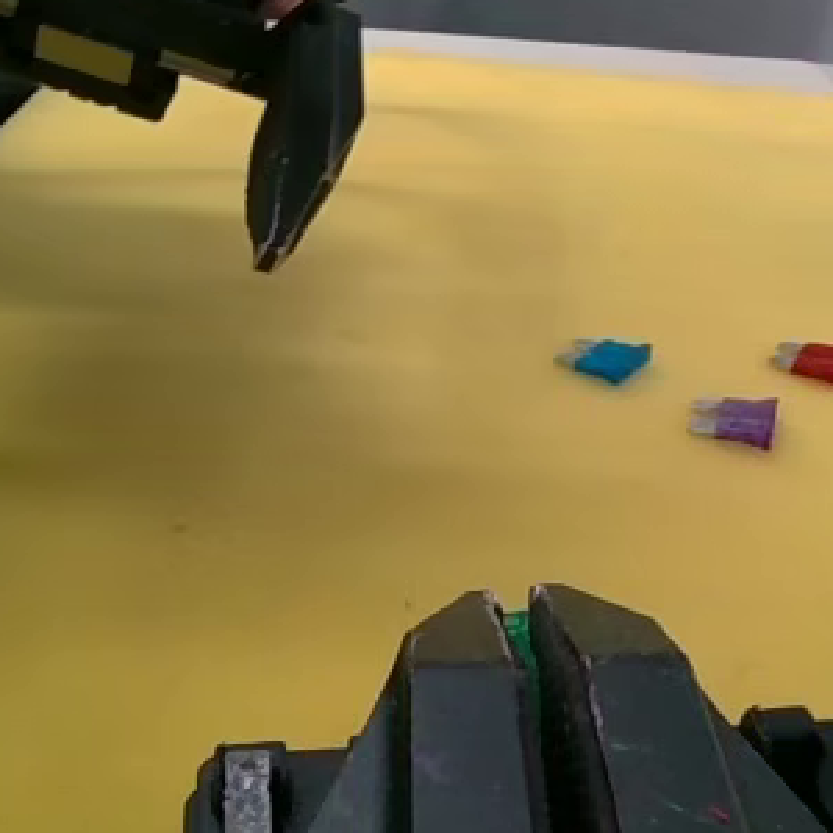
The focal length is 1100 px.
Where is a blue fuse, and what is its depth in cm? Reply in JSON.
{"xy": [601, 356], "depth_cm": 26.2}
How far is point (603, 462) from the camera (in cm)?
22.9
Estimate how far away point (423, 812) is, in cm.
6.5
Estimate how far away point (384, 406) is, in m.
0.241
